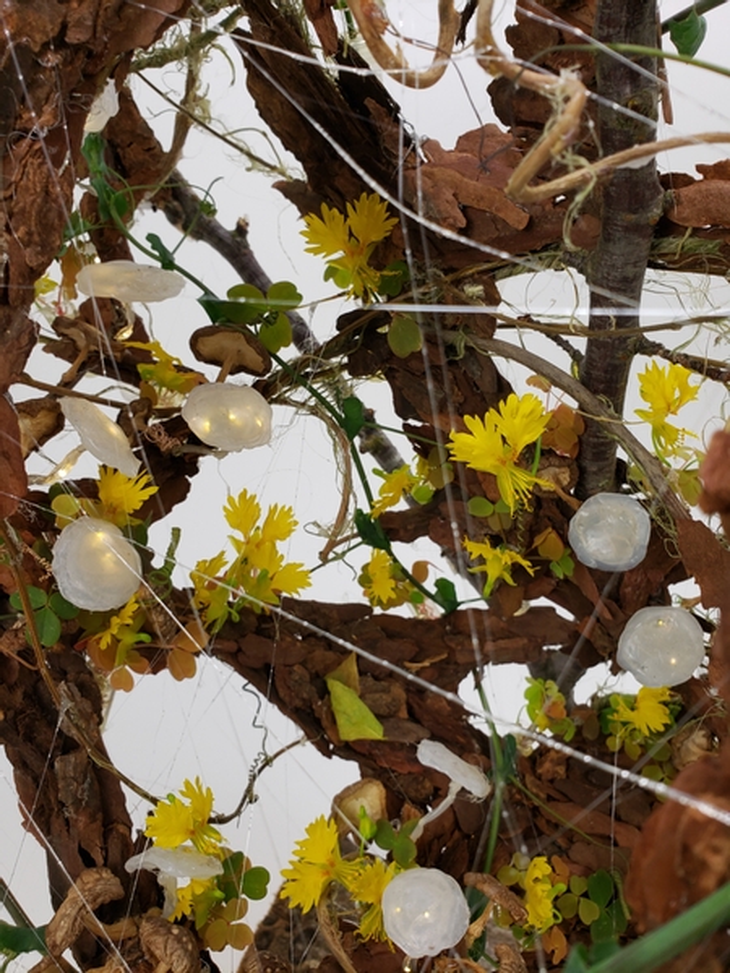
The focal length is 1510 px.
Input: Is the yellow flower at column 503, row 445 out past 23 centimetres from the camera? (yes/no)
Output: yes
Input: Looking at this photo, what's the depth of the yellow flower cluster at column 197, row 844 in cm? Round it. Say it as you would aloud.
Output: thirty-nine centimetres
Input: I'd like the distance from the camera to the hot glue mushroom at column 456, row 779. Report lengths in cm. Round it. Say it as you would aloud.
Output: thirty-nine centimetres
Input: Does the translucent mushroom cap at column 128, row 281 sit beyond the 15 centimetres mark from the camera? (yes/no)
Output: yes
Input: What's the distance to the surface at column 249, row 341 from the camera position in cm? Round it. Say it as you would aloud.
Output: forty centimetres
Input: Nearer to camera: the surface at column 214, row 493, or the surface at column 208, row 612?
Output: the surface at column 208, row 612
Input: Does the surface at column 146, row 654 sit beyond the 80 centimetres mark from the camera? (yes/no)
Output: no
